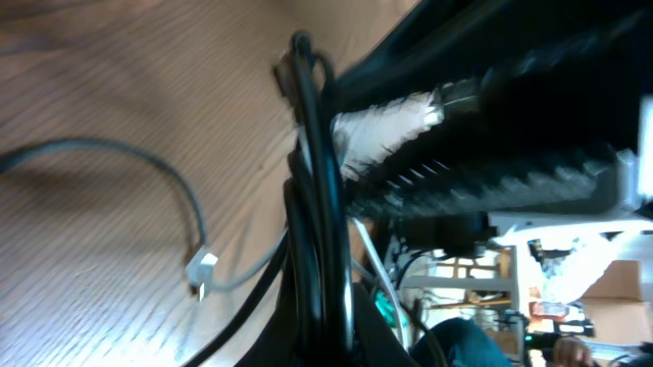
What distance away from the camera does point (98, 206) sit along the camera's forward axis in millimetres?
210

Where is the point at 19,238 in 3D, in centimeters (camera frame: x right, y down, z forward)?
(-16.8, 2.9, 17.8)

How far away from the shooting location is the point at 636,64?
73mm

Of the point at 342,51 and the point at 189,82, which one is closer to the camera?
the point at 189,82

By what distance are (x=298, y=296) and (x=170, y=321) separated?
0.691 ft

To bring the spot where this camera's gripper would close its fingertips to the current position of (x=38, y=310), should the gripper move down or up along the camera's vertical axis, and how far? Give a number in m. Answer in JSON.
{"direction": "down", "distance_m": 0.036}

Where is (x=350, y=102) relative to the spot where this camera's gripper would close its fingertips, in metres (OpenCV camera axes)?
(0.006, -0.054, -0.011)

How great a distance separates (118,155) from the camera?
0.23m

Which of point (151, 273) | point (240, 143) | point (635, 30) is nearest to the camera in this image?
point (635, 30)

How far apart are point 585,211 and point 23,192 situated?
10.07 inches

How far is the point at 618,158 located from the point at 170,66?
0.29 meters

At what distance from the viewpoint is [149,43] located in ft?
0.83

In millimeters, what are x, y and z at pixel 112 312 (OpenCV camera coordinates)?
(-137, 82, 208)

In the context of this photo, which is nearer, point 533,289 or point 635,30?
point 635,30

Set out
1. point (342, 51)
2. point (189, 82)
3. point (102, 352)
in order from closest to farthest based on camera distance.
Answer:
point (102, 352) < point (189, 82) < point (342, 51)

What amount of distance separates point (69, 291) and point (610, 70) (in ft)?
0.86

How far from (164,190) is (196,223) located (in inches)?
1.44

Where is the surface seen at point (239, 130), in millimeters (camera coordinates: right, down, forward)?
(-86, -51, 317)

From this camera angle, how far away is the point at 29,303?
17.7 centimetres

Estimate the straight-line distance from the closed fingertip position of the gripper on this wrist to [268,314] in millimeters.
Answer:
241

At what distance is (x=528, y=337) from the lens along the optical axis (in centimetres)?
135.2

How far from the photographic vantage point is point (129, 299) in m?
0.22

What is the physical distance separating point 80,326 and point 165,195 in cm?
9.7

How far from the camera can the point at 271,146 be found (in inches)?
13.77

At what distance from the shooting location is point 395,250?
1.649ft

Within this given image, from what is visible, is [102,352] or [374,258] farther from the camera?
[374,258]

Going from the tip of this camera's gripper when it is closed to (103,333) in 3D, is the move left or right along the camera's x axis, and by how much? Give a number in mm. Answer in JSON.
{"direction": "left", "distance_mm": 138}
